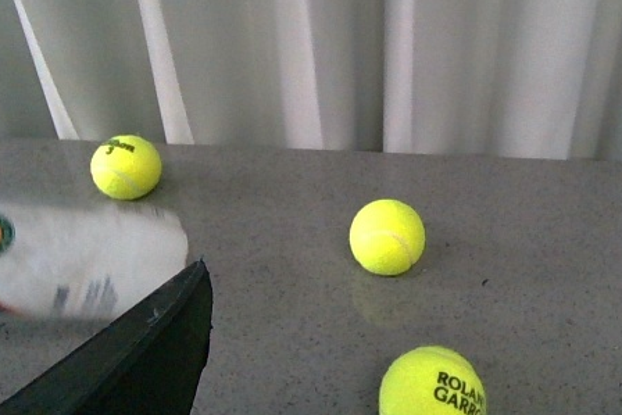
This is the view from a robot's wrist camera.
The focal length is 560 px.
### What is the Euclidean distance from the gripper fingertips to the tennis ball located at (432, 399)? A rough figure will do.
Roughly 0.26 metres.

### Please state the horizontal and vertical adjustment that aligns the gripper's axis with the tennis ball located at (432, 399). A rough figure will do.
0.02 metres to the right; 0.22 metres down.

